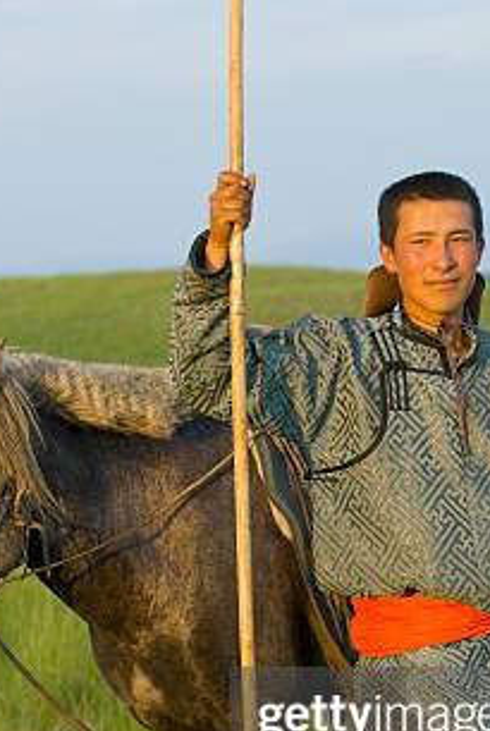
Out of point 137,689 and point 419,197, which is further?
point 137,689

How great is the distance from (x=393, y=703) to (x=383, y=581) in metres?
0.24

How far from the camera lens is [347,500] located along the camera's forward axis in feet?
12.7

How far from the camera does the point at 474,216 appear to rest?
12.6 feet

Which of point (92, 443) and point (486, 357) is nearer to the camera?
point (486, 357)

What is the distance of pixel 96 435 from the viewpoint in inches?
189

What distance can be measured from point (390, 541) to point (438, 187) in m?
0.68

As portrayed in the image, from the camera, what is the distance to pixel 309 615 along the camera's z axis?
4696mm

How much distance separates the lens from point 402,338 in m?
3.89

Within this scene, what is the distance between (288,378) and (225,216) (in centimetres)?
46

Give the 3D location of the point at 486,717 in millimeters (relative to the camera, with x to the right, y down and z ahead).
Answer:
(461, 673, 3747)

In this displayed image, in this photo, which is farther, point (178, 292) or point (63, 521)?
point (63, 521)

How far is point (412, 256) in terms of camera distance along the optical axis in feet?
12.5

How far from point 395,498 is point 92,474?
115 centimetres

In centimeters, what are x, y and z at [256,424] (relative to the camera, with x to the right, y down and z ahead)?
(2, 12, 391)

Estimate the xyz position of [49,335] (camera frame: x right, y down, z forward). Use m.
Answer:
(-3.40, -0.51, 34.78)

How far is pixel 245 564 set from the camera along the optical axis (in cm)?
370

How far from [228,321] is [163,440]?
3.99 feet

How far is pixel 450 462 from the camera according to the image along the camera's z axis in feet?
12.4

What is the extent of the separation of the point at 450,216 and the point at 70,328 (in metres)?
31.3

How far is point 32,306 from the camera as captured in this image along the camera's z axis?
3785 centimetres
